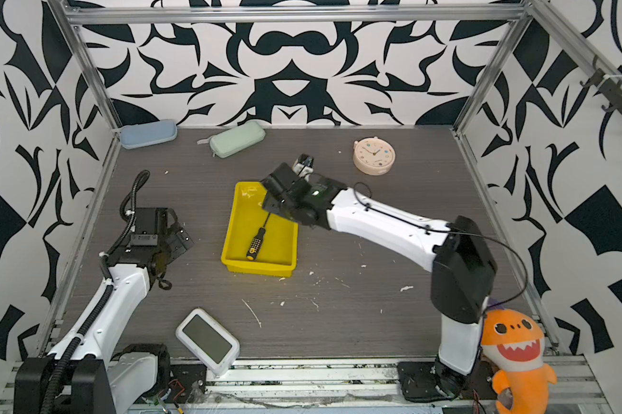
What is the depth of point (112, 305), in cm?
50.6
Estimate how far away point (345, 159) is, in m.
1.151
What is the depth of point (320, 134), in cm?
122.6
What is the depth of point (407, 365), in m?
0.777
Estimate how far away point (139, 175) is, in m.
0.697
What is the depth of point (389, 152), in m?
1.135
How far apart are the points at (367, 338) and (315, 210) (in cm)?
39.3
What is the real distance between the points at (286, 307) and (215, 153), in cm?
51.6
